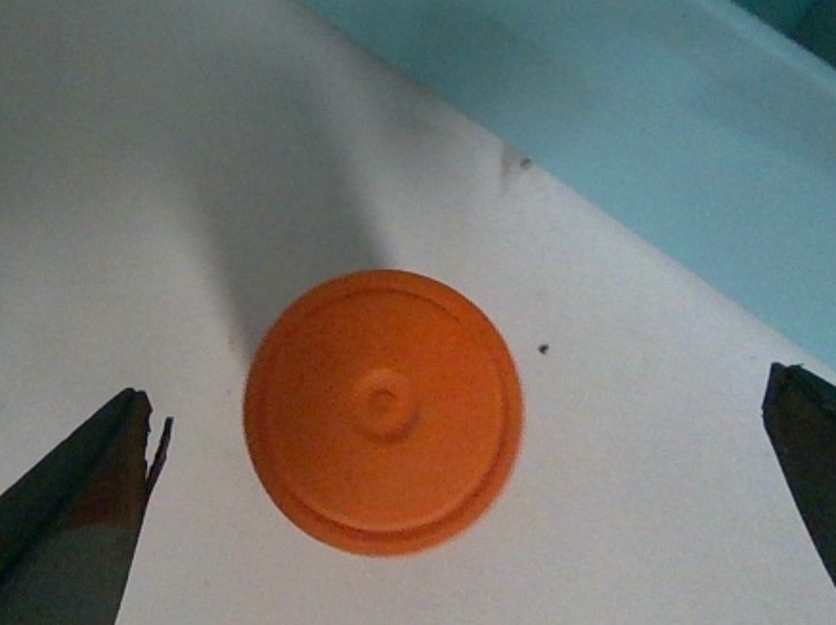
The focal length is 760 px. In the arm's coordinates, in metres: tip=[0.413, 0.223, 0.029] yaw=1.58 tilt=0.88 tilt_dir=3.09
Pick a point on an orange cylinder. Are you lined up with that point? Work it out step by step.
Orange cylinder: at (383, 409)
Spot straight below the gripper: (403, 416)
Offset right in the image ≈ -0.003 m
Offset up in the image ≈ 0.001 m
Image right, in the arm's axes = (cos(yaw), sin(yaw)) = (cos(1.58), sin(1.58)) = (-0.009, 1.000)
Image up, in the arm's axes = (-sin(yaw), cos(yaw)) = (-1.000, -0.009)
Move = offset right × image right + offset up × image up = -0.003 × (-0.009, 1.000) + 0.001 × (-1.000, -0.009) = (-0.001, -0.003) m
Goal = tip + move = (0.413, 0.223) + (-0.001, -0.003) = (0.412, 0.220) m
Length of the move = √((-0.001)² + (-0.003)²) = 0.003 m
Lined up (within 0.02 m)? 0.003 < 0.02, so yes
